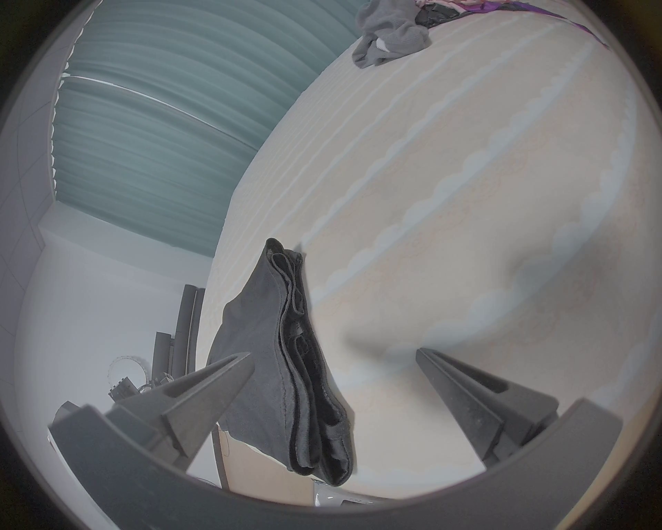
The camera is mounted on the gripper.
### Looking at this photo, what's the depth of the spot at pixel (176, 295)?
Around 184.3 cm.

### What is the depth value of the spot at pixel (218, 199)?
It's roughly 157.3 cm from the lens.

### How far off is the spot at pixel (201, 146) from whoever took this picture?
Somewhere near 112.4 cm.

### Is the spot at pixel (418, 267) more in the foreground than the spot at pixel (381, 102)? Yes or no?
Yes

